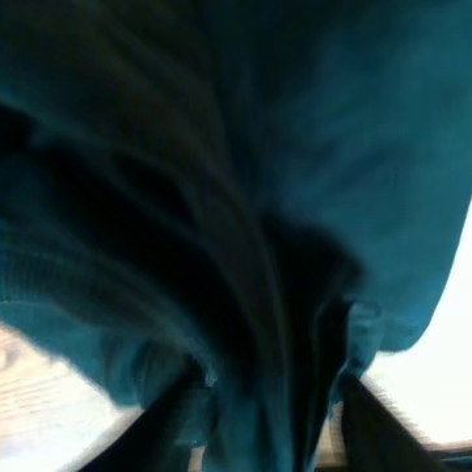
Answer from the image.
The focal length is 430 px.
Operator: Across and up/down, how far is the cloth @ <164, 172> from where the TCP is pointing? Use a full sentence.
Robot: In its own frame, the gripper should go toward the cloth @ <164, 172> by 3.2 centimetres to the left and 3.3 centimetres up.
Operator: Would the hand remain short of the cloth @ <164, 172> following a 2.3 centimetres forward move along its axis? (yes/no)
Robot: yes
